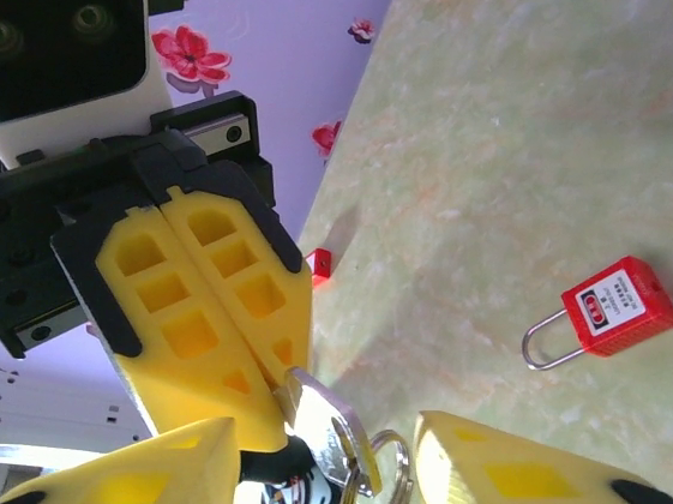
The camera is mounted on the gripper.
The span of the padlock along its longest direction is 9.4 centimeters.
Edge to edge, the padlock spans 4.1 centimeters.
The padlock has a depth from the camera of 24.7 centimeters.
